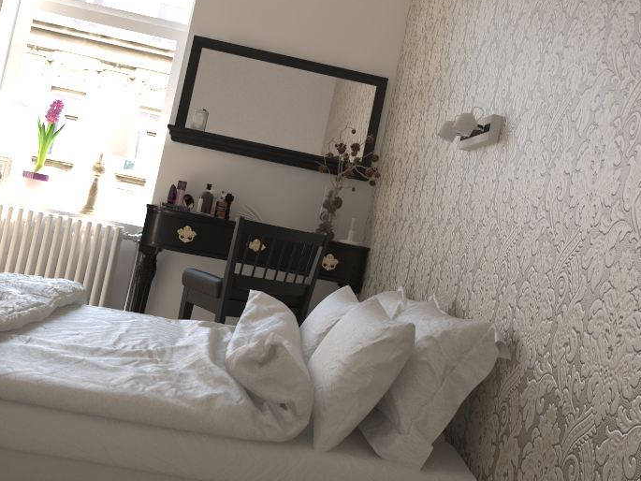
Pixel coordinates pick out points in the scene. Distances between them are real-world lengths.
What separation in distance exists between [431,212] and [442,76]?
1.99 feet

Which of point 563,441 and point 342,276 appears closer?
point 563,441

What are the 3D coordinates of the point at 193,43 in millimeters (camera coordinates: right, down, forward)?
(-670, -1036, 4311)

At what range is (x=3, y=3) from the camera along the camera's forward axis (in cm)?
426

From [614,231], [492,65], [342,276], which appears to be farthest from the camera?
[342,276]

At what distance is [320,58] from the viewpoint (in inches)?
173

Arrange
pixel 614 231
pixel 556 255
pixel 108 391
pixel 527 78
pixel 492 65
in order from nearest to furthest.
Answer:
pixel 614 231 → pixel 556 255 → pixel 108 391 → pixel 527 78 → pixel 492 65

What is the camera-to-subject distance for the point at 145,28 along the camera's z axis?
4.55 metres

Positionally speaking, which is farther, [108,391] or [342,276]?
[342,276]

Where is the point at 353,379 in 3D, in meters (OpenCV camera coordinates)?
(0.07, 0.29, 1.77)

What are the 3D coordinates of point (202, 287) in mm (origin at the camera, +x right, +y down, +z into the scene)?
(-490, 194, 3500)

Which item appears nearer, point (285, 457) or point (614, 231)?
point (614, 231)

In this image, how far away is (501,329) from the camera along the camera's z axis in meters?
1.85

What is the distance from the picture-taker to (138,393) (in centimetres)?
172

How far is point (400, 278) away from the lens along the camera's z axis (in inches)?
124

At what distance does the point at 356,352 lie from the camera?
180 centimetres

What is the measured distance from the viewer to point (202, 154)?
436 centimetres

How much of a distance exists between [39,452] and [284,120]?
2913 mm

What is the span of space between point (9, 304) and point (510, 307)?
123 centimetres

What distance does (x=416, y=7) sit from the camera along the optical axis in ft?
13.5

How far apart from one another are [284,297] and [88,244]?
121cm

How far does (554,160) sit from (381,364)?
1.84 feet

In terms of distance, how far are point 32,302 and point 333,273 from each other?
1.95 m
